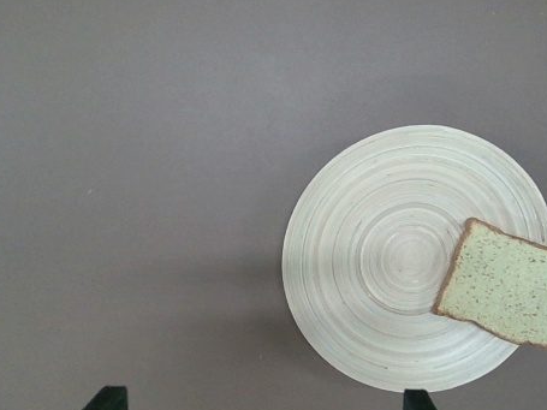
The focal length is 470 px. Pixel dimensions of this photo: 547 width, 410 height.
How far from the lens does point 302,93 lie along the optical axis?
0.529m

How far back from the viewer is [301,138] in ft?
1.755

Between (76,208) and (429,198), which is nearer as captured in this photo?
(429,198)

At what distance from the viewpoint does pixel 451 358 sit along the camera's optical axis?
0.516 meters

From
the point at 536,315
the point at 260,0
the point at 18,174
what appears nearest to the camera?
the point at 536,315

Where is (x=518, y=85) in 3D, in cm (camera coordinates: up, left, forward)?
(13.4, -27.6, 51.3)

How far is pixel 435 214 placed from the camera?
51.8 centimetres

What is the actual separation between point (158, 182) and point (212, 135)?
83mm

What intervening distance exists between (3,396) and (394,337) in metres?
0.486

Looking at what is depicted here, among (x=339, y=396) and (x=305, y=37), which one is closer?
(x=305, y=37)

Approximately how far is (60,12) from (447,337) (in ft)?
1.877

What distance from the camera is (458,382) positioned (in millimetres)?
508

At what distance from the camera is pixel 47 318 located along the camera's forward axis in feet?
1.867

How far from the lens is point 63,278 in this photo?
564 millimetres

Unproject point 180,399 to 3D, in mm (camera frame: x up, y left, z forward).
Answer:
(-239, 113, 568)

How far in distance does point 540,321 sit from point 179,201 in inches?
16.44

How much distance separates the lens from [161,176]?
54.6 cm

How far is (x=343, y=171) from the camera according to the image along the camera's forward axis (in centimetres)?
50.5

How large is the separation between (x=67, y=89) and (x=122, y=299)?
0.823ft

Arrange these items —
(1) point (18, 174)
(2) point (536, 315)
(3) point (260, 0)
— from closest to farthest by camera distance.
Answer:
(2) point (536, 315) → (3) point (260, 0) → (1) point (18, 174)

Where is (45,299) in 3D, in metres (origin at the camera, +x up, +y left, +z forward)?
(-0.115, 0.274, 0.567)

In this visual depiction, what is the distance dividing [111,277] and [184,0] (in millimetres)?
328

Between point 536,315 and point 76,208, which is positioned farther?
point 76,208
